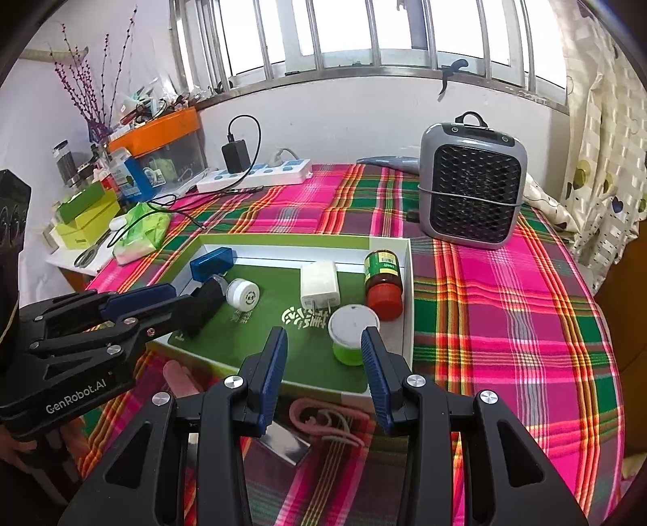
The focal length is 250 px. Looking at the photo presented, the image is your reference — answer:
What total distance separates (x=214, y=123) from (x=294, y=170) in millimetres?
413

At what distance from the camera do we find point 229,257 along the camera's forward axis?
265mm

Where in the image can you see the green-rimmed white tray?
(407, 283)

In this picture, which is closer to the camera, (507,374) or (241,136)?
(507,374)

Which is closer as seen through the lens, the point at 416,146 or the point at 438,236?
the point at 438,236

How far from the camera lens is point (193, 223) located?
38.0 centimetres

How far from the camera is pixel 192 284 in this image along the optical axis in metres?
0.260

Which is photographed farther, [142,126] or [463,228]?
[142,126]

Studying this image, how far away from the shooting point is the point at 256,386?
76 millimetres

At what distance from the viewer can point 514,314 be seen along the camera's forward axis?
176 millimetres

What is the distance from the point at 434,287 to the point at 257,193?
13.76 inches

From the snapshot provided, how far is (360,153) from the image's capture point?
1.901 feet

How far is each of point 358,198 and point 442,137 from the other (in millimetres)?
184

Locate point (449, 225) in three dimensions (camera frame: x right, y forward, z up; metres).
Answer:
(0.133, 0.234, 0.049)

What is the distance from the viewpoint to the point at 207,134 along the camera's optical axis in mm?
622

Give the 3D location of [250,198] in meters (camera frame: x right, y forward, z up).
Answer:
(-0.127, 0.418, 0.130)

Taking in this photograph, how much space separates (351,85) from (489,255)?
49.7cm

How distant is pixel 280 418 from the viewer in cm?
14.6
